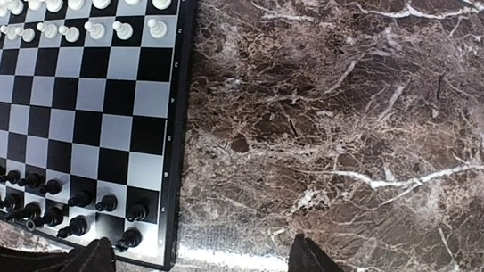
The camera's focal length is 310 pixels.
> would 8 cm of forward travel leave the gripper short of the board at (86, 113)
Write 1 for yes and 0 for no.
1
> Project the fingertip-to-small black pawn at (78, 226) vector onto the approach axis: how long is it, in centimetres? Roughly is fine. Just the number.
12
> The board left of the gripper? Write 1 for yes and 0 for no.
1
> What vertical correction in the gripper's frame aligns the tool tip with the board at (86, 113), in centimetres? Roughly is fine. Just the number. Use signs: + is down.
4
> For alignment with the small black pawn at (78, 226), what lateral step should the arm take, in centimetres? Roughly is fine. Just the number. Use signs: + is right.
-12
